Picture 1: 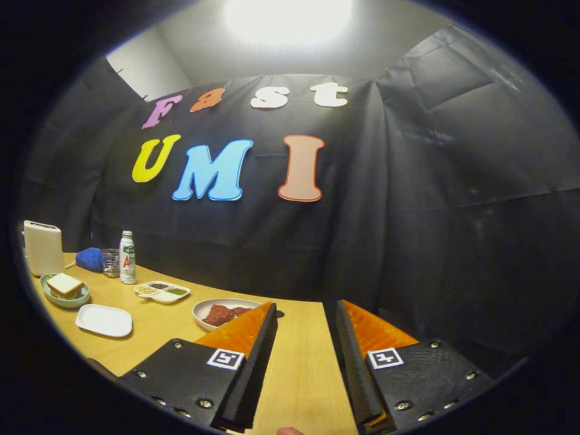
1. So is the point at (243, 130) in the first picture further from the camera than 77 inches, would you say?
no
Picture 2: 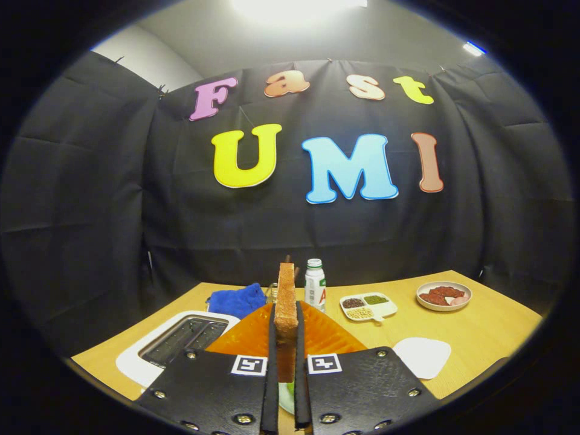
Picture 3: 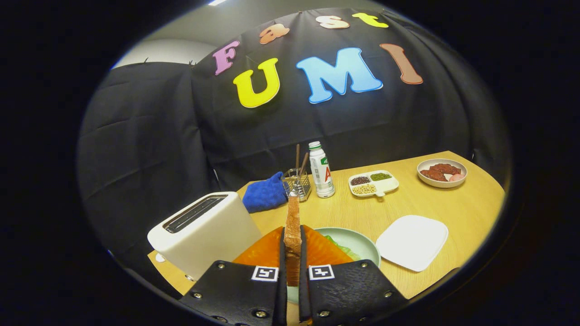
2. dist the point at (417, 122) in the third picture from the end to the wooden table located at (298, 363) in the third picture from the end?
40.2 inches
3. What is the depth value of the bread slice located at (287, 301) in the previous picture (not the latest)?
4.9 inches
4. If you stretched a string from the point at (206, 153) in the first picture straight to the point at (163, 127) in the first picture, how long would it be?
20.5 inches
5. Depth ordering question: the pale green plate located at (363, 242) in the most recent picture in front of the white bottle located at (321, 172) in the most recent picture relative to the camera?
yes
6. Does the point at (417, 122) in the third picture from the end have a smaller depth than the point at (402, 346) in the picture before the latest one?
no
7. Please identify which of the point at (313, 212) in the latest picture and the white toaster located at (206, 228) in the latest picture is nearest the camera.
the white toaster located at (206, 228) in the latest picture
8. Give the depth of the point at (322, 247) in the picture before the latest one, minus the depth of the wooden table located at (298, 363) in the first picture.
19.3 inches
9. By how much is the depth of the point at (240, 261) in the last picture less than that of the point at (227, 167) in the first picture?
26.5 inches
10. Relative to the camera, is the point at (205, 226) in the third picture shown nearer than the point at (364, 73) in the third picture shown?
yes
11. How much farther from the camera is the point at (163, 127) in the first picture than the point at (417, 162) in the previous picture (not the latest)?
8.6 inches
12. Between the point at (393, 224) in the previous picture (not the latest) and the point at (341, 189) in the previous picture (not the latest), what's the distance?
10.1 inches
